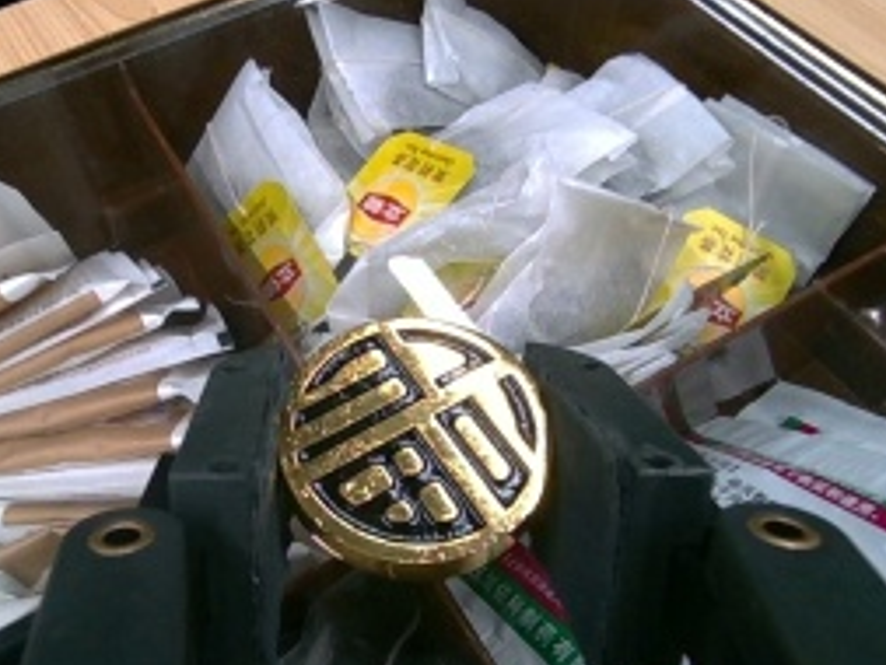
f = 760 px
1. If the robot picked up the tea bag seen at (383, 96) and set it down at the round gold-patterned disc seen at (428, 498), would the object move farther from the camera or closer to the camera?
closer
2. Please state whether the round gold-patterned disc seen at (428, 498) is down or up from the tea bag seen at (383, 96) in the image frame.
down
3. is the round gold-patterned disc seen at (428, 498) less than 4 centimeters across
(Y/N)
Y
